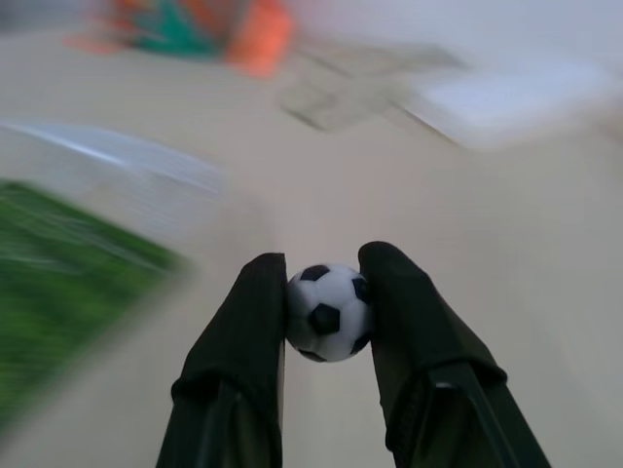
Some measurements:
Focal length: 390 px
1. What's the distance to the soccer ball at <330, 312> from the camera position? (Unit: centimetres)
The soccer ball at <330, 312> sits about 7.6 centimetres away.
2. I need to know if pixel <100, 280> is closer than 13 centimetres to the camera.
No.
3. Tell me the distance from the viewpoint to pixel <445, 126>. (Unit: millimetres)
Its depth is about 374 millimetres.
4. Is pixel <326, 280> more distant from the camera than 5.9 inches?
No.
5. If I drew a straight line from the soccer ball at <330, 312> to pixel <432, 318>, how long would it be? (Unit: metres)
roughly 0.020 metres
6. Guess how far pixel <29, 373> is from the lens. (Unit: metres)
Looks like 0.178 metres.
